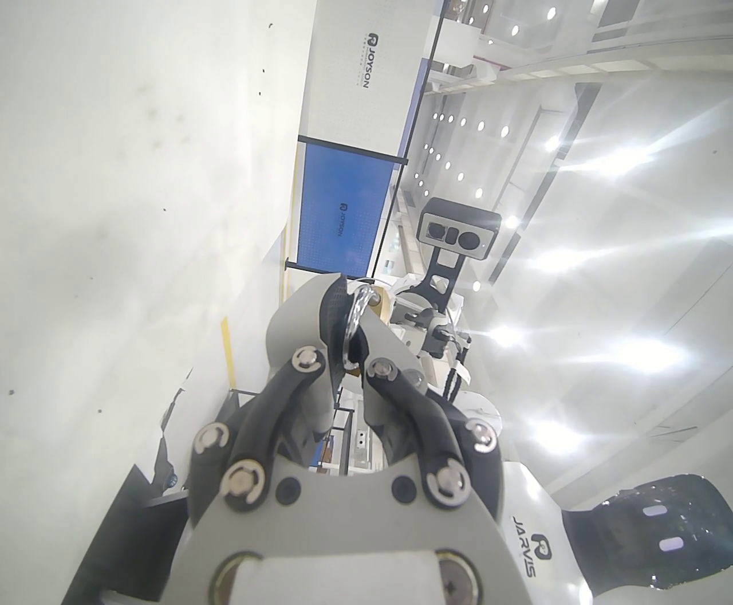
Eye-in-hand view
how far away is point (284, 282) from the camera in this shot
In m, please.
Maybe 3.618 m.
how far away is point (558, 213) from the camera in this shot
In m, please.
Maybe 5.289 m.
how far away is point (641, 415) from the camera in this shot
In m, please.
Maybe 3.817 m.
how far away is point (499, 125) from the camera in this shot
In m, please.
Maybe 6.262 m.
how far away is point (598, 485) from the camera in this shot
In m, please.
Maybe 4.179 m.
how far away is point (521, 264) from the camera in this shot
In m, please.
Maybe 5.876 m.
